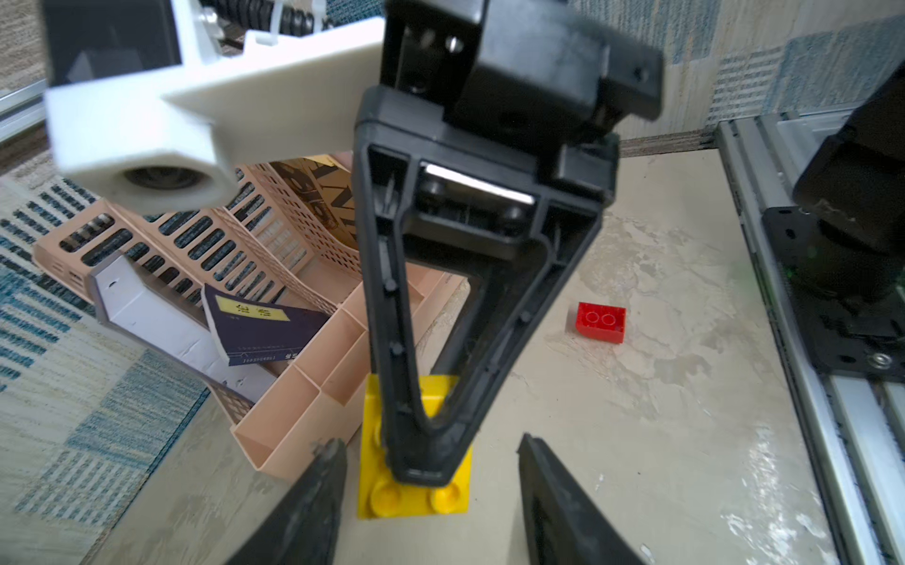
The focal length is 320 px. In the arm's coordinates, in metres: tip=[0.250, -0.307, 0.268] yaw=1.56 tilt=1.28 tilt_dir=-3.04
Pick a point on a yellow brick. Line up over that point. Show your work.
Yellow brick: pixel (375, 507)
Going straight down, the gripper lands at: (543, 556)
Gap right in the picture ≈ -0.016 m
Gap up in the picture ≈ -0.013 m (as if seen from straight overhead; perspective puts the point's pixel above the landing spot)
Picture right, in the arm's axes = (cos(yaw), sin(yaw)) = (cos(1.56), sin(1.56)) = (0.011, 1.000)
Picture up, in the arm's axes = (-sin(yaw), cos(yaw)) = (-1.000, 0.011)
Move = gap right × picture right + gap up × picture up = -0.016 × (0.011, 1.000) + (-0.013) × (-1.000, 0.011) = (0.013, -0.016) m
Target = tip + move = (0.250, -0.307) + (0.013, -0.016) = (0.263, -0.323) m
Distance to move = √(0.013² + (-0.016)²) = 0.021 m
Lined up before the move (within 0.02 m)? 0.021 ≥ 0.02, so no
